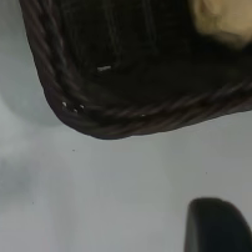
> Please compute the straight-line distance between the point at (110, 225) and the basket at pixel (54, 23). Roughly is fine. Reply in plain English.
The Euclidean distance from the point at (110, 225) to the basket at pixel (54, 23) measures 159 millimetres.
> Could you work out the distance between the point at (170, 146) and the point at (240, 21)? Roughly is fine. Reply in plain English.
The point at (170, 146) and the point at (240, 21) sit about 101 millimetres from each other.
> I'd like to know which is nearer the camera: the point at (240, 21) or the basket at pixel (54, 23). Reply in plain English.
Weighing the point at (240, 21) against the basket at pixel (54, 23) for camera distance, the nearer is the basket at pixel (54, 23).
> What is the distance between the camera and the point at (142, 75)? Roughly is fine. Reply in plain English.
Looking through the camera, the point at (142, 75) is about 451 millimetres away.
